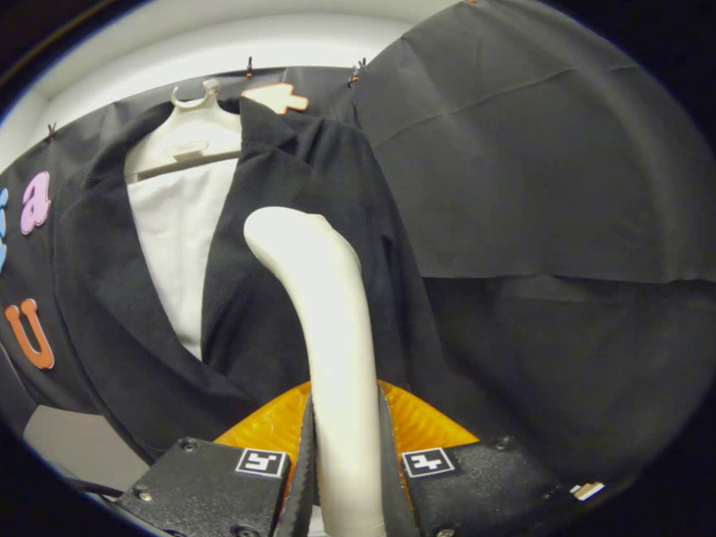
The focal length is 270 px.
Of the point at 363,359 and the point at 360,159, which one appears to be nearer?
the point at 363,359

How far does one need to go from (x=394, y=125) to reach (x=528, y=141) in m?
0.360

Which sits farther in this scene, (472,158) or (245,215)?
(472,158)

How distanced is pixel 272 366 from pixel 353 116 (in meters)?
0.927

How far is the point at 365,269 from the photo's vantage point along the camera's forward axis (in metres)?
0.251

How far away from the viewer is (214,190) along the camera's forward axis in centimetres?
19.8

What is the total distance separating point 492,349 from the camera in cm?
49.9

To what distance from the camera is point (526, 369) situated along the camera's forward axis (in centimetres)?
42.5

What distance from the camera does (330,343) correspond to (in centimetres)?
11.3

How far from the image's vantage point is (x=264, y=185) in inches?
7.97

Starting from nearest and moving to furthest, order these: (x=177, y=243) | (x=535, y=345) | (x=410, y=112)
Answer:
(x=177, y=243) < (x=535, y=345) < (x=410, y=112)

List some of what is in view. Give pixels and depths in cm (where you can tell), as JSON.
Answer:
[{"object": "dark jacket", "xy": [279, 288]}, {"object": "white plastic hanger", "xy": [192, 136]}, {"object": "white shirt", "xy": [180, 238], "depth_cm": 18.8}, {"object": "white garment steamer", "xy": [332, 345], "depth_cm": 11.3}]

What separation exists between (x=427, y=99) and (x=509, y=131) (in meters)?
0.218

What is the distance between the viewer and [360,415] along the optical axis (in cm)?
9.8

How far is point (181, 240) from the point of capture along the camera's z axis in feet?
0.618

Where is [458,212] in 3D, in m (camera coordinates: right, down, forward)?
(0.188, -0.121, 0.463)

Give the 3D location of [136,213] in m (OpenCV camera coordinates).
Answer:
(-0.200, -0.060, 0.172)

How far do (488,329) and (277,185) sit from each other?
0.501 m
